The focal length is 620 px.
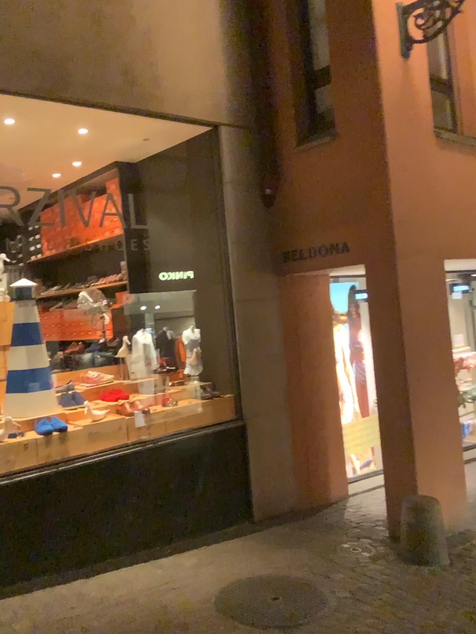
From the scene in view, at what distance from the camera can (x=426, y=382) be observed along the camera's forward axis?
4.75m

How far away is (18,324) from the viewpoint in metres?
4.57

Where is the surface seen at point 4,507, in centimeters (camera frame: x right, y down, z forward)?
(-148, 121, 396)

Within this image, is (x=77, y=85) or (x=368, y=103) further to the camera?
(x=368, y=103)

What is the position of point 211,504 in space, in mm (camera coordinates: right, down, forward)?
(-215, 1497, 4991)

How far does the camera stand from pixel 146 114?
4678 millimetres

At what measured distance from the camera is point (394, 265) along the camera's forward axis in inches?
187

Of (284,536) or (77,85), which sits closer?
(77,85)

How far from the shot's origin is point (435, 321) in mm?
4797

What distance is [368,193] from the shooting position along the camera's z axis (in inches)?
188

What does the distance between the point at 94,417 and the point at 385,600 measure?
2.29 m

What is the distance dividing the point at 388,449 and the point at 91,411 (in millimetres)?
2287

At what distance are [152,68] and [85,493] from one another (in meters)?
3.22

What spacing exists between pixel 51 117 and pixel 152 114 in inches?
29.8

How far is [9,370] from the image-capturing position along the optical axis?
452cm

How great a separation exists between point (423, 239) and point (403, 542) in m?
2.27

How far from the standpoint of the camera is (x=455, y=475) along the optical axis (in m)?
5.03

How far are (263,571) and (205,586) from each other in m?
0.43

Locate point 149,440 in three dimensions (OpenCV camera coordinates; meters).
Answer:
(-0.67, 0.93, 4.70)

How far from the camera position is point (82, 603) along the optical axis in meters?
3.68
